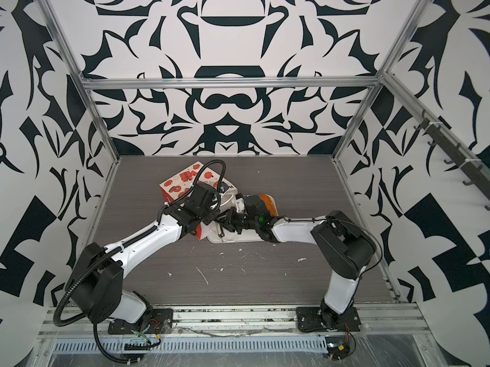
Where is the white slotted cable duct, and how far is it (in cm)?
(191, 344), 71.4 cm
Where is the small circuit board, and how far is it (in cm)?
(336, 345), 71.9 cm
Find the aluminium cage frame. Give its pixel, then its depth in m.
(377, 80), 0.934 m
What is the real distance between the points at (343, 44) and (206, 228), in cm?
86.5
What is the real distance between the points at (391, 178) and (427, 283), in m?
0.363
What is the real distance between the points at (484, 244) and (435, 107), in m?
0.411
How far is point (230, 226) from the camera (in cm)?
83.1
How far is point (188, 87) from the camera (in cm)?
98.8
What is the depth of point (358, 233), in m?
0.521
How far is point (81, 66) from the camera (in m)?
0.908
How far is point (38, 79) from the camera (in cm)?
74.3
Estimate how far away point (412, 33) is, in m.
0.801
